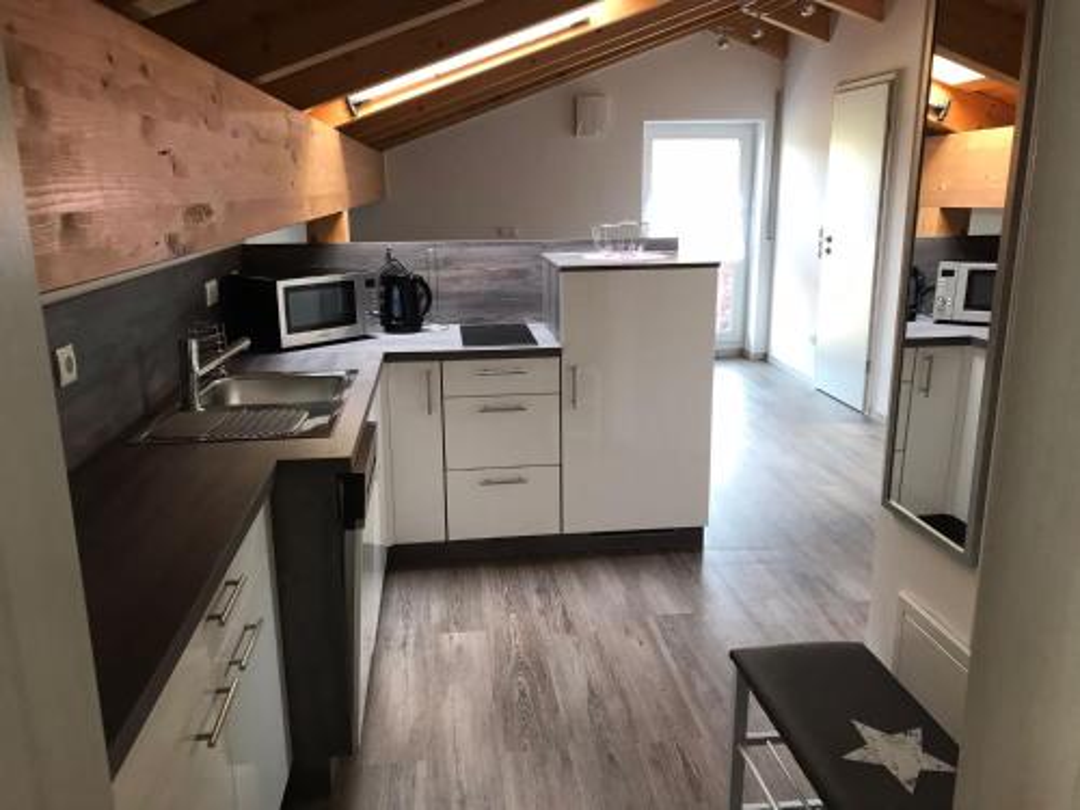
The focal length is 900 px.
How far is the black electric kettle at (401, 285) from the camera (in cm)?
380.1
